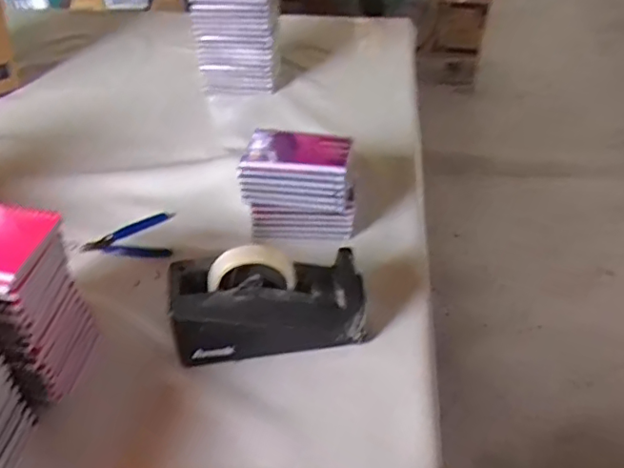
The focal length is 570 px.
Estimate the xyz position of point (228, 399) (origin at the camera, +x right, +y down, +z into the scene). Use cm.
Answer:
(-8.4, 16.7, 56.6)

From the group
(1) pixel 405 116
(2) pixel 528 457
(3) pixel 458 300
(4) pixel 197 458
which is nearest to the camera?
(4) pixel 197 458

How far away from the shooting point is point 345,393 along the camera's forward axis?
57.9cm

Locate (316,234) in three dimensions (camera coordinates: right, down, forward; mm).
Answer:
(6, 0, 741)

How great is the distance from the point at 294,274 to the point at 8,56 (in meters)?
0.767

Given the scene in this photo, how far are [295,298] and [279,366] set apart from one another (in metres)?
0.081

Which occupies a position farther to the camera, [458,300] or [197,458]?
[458,300]

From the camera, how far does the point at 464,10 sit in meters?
2.685

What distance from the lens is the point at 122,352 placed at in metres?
0.612

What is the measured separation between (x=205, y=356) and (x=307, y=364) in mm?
107

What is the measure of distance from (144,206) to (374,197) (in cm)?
40.6

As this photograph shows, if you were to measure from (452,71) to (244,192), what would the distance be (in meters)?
2.203

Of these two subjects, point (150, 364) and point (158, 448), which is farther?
point (150, 364)

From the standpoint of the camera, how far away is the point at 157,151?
3.249 feet

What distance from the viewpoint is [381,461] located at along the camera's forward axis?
52.0 cm

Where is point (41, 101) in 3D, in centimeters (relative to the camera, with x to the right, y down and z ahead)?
(-49.9, -24.4, 103.9)

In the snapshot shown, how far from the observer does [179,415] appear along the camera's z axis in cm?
55.2

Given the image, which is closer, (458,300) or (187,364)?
(187,364)

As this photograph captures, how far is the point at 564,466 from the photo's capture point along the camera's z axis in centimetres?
135.2

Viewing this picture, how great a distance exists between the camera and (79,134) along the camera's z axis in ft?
3.273

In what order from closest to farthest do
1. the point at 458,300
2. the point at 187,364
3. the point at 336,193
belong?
the point at 187,364 < the point at 336,193 < the point at 458,300

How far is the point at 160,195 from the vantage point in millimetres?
815

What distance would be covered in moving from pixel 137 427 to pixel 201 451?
0.240 feet
